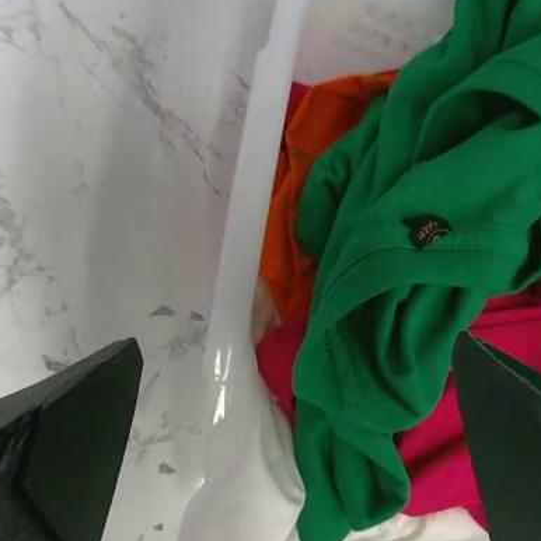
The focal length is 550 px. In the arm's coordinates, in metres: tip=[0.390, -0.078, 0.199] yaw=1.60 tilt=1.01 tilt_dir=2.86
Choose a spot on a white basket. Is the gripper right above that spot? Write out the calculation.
White basket: pixel (324, 31)
Spot straight below the gripper: (156, 328)
Gap right in the picture ≈ 0.088 m
Gap up in the picture ≈ 0.176 m
Picture right, in the arm's axes = (cos(yaw), sin(yaw)) = (cos(1.60), sin(1.60)) = (-0.029, 1.000)
Picture up, in the arm's axes = (-sin(yaw), cos(yaw)) = (-1.000, -0.029)
Move = gap right × picture right + gap up × picture up = 0.088 × (-0.029, 1.000) + 0.176 × (-1.000, -0.029) = (-0.179, 0.083) m
Goal = tip + move = (0.390, -0.078) + (-0.179, 0.083) = (0.211, 0.005) m
Distance to move = √((-0.179)² + 0.083²) = 0.197 m
Lined up (within 0.02 m)? 0.197 ≥ 0.02, so no
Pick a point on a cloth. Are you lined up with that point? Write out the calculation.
Cloth: pixel (526, 143)
Spot straight below the gripper: (156, 328)
Gap right in the picture ≈ 0.110 m
Gap up in the picture ≈ 0.076 m
Picture right, in the arm's axes = (cos(yaw), sin(yaw)) = (cos(1.60), sin(1.60)) = (-0.029, 1.000)
Picture up, in the arm's axes = (-sin(yaw), cos(yaw)) = (-1.000, -0.029)
Move = gap right × picture right + gap up × picture up = 0.110 × (-0.029, 1.000) + 0.076 × (-1.000, -0.029) = (-0.079, 0.108) m
Goal = tip + move = (0.390, -0.078) + (-0.079, 0.108) = (0.311, 0.030) m
Distance to move = √((-0.079)² + 0.108²) = 0.134 m
Lined up (within 0.02 m)? 0.134 ≥ 0.02, so no
